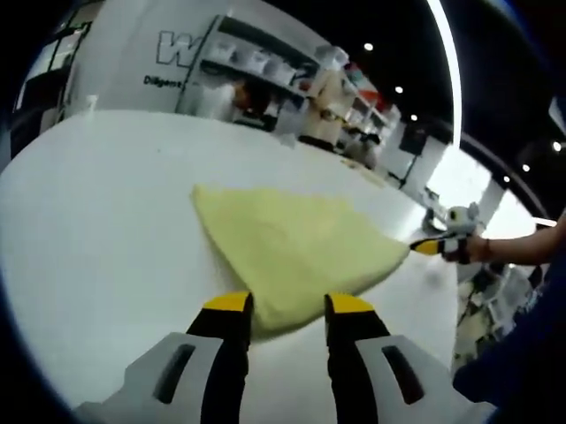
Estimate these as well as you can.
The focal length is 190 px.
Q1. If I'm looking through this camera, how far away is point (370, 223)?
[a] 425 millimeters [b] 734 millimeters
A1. a

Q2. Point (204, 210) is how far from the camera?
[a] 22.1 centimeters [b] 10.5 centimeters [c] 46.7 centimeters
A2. a

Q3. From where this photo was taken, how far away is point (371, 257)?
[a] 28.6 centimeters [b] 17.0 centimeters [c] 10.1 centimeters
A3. a

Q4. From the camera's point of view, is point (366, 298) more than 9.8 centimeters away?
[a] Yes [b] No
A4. a

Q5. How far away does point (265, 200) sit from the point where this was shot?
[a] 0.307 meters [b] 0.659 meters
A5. a

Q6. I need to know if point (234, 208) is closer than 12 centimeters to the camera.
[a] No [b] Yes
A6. a

